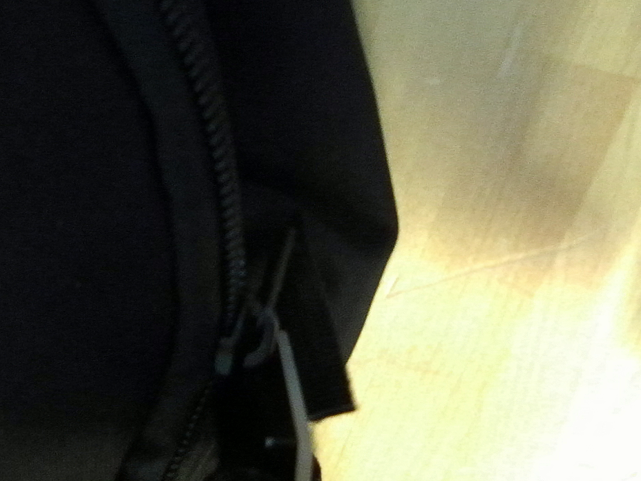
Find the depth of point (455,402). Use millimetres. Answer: Depth: 201 millimetres.
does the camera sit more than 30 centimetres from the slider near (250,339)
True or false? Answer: false
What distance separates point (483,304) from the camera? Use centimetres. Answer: Approximately 19.1 centimetres.
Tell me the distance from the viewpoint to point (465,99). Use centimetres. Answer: It's roughly 17.7 centimetres from the lens.
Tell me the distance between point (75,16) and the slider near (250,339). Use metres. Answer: Around 0.069 metres.
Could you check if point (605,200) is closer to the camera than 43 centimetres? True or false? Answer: true
